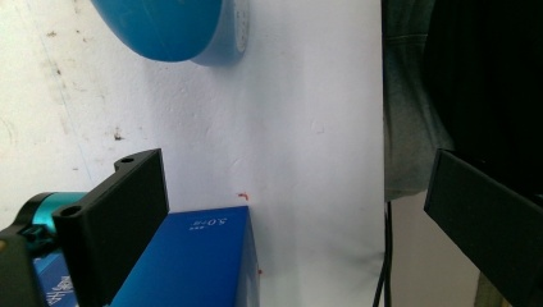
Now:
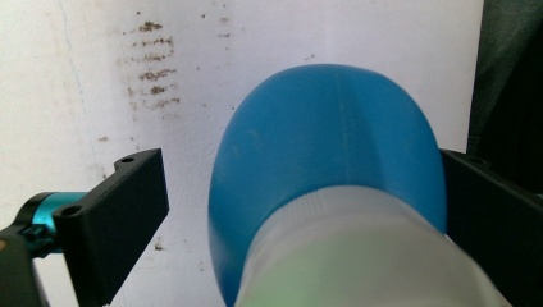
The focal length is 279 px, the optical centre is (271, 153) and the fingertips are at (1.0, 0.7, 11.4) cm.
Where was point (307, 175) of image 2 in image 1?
out of view
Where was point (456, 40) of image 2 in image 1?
out of view
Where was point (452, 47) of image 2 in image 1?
out of view
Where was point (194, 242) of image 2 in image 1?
[148, 129]
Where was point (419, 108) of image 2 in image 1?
out of view
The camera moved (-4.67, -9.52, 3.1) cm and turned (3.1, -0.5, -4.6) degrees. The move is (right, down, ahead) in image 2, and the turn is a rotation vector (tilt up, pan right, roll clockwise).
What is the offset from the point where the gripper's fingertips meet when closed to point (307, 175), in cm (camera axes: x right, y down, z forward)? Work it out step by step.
Match in image 1: out of view, so can't triangulate
Estimated depth ~ 8.1 cm
Right of the camera = (x - centre x) * depth / focal length = (307 - 271) * 8.1 / 279 = 1.0 cm
Down from the camera = (y - centre y) * depth / focal length = (175 - 153) * 8.1 / 279 = 0.6 cm
From the fingertips = (right, down, depth) - fingertips = (1.0, 0.6, 8.1) - (1.0, 0.7, 11.4) = (0.0, -0.1, -3.3) cm
Between the fingers? maybe
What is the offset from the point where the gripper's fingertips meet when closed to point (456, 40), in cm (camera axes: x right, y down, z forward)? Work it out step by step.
Match in image 1: out of view, so can't triangulate
Estimated depth ~ 20.1 cm
Right of the camera ~ 13.5 cm
Down from the camera ~ -8.3 cm
From the fingertips = (right, down, depth) - fingertips = (13.5, -8.3, 20.1) - (1.0, 0.7, 11.4) = (12.5, -9.0, 8.7) cm
Between the fingers? no
